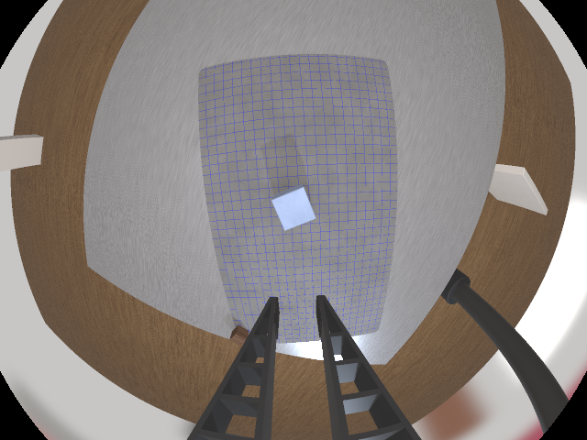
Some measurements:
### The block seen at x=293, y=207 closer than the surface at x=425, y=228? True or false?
true

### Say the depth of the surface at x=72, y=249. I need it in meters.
1.152 m

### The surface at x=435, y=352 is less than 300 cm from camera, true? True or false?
true

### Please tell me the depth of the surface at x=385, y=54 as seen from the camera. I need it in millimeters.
276 mm

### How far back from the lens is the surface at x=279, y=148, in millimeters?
327 mm

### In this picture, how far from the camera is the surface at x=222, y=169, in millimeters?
333 mm

